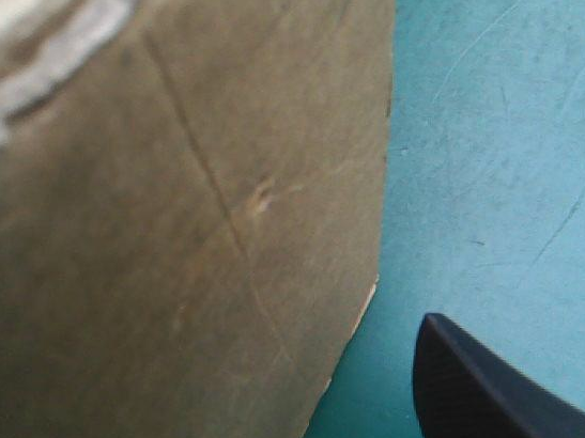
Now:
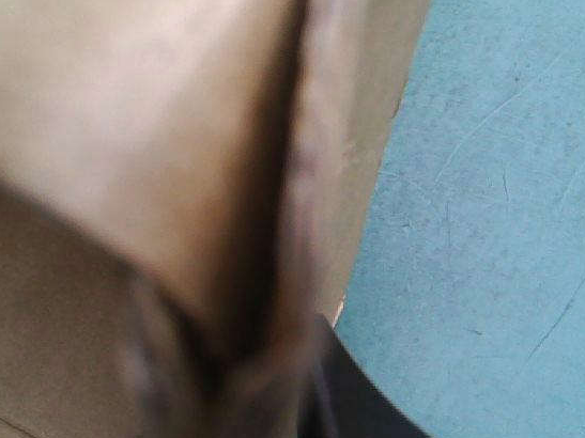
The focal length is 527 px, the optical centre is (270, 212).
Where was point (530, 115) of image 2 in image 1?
[529, 24]
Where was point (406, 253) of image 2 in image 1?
[406, 175]
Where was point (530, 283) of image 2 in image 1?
[533, 190]
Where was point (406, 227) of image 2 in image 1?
[405, 149]
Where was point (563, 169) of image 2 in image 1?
[565, 73]
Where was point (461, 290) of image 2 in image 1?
[462, 204]
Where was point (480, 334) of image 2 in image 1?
[483, 244]
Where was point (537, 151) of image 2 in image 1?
[537, 59]
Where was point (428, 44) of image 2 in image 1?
out of view
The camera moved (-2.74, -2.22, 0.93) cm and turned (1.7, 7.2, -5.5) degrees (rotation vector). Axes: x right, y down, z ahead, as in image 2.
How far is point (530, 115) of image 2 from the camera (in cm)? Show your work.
Same point in image 1: (529, 24)
Lens distortion: small
Without the rotation = (529, 24) rotated by (-1.7, -7.2, 5.5) degrees = (464, 72)
Parallax in x = 464 - 530 = -66 px
Pixels from centre = 464 - 270 = 194 px
Depth = (focal length × move right - pixels from centre × move ahead) / parallax = (527 × (-2.74) - 194 × 0.93) / (-66) = (-1443.98 - 180.42) / (-66) = -1624.4 / (-66) = 24.6 cm
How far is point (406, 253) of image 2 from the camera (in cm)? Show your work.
Same point in image 1: (406, 175)
Lens distortion: small
Without the rotation = (406, 175) rotated by (-1.7, -7.2, 5.5) degrees = (339, 201)
Parallax in x = 339 - 406 = -67 px
Pixels from centre = 339 - 270 = 69 px
Depth = (focal length × move right - pixels from centre × move ahead) / parallax = (527 × (-2.74) - 69 × 0.93) / (-67) = (-1443.98 - 64.17) / (-67) = -1508.15 / (-67) = 22.5 cm
